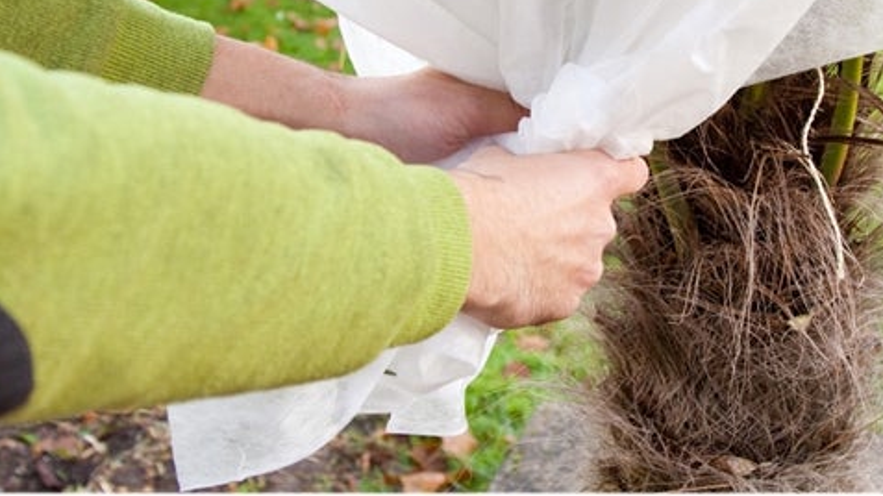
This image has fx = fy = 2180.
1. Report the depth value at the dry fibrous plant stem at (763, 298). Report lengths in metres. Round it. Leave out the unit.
1.19
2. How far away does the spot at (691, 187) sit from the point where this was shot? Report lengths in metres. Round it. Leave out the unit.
1.18
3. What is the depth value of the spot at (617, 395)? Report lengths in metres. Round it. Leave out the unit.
1.27
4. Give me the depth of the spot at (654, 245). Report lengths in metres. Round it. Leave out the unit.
1.22
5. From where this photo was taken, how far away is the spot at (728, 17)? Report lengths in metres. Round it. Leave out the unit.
1.01
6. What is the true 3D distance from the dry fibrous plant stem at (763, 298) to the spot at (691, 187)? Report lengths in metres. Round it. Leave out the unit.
0.07
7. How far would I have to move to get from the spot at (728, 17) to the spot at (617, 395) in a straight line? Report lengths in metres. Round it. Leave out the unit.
0.33
